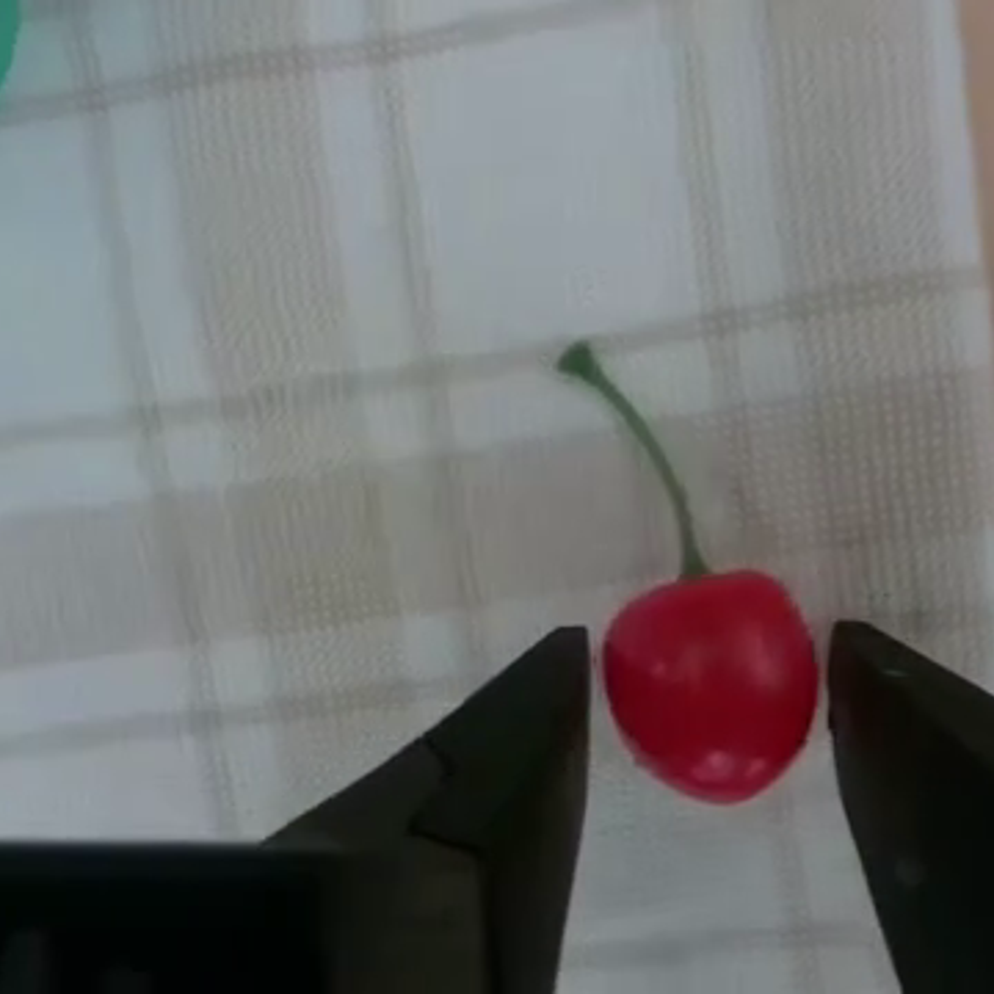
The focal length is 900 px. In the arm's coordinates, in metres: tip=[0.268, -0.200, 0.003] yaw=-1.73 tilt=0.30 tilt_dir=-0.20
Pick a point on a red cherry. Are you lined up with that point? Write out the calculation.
Red cherry: at (710, 661)
Spot straight below the gripper: (686, 662)
Offset right in the image: about 0.001 m
Offset up in the image: about 0.004 m
Image right, in the arm's axes = (cos(yaw), sin(yaw)) = (cos(-1.73), sin(-1.73)) = (-0.159, -0.987)
Image up, in the arm's axes = (-sin(yaw), cos(yaw)) = (0.987, -0.159)
Move = offset right * image right + offset up * image up = 0.001 * (-0.159, -0.987) + 0.004 * (0.987, -0.159) = (0.004, -0.002) m
Target = tip + move = (0.268, -0.200) + (0.004, -0.002) = (0.272, -0.202) m
Distance to move = sqrt(0.004^2 + (-0.002)^2) = 0.004 m
Lined up (within 0.02 m)? 0.004 < 0.02, so yes
